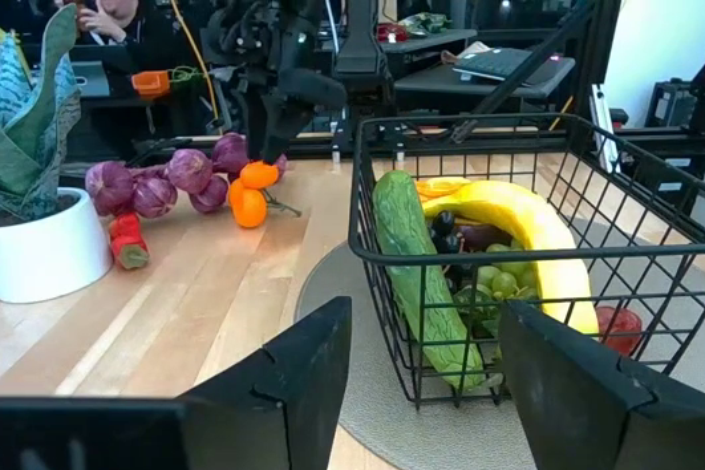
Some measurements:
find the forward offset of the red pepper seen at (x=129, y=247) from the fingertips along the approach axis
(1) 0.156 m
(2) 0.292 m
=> 2
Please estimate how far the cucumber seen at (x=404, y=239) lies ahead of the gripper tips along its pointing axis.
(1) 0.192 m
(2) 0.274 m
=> 1
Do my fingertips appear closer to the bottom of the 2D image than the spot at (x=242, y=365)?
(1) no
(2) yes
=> 1
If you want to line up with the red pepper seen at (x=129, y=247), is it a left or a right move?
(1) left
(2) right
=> 1
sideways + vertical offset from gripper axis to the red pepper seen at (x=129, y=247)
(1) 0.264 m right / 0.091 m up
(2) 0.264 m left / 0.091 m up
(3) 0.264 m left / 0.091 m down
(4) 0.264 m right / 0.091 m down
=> 3
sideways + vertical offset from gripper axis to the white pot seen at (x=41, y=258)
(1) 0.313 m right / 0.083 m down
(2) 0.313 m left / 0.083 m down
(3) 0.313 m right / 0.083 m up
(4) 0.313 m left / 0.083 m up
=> 2
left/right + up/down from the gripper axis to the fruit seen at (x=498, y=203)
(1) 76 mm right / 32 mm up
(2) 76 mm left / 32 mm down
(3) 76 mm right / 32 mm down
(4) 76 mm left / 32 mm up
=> 3
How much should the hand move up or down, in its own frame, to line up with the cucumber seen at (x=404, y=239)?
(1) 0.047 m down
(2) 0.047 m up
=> 1
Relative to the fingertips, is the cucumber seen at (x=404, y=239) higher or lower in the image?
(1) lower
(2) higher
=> 2
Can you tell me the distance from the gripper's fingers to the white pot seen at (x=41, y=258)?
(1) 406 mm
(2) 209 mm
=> 1
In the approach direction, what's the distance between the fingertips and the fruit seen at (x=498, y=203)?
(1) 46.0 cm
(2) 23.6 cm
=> 2
